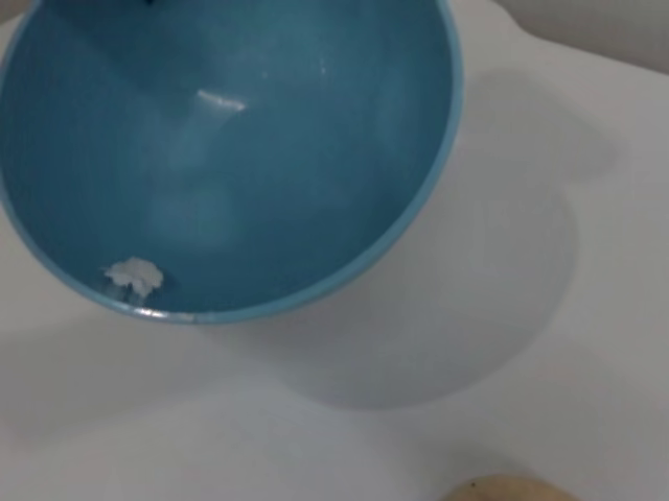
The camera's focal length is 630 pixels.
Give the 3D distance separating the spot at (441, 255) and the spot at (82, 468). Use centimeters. Roughly 18 cm.
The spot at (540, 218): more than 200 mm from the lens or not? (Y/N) Y.
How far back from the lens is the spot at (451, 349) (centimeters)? Roughly 26 cm.
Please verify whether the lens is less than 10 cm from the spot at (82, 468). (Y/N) N.
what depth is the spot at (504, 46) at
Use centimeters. Roughly 40 cm.
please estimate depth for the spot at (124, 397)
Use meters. Roughly 0.29 m.
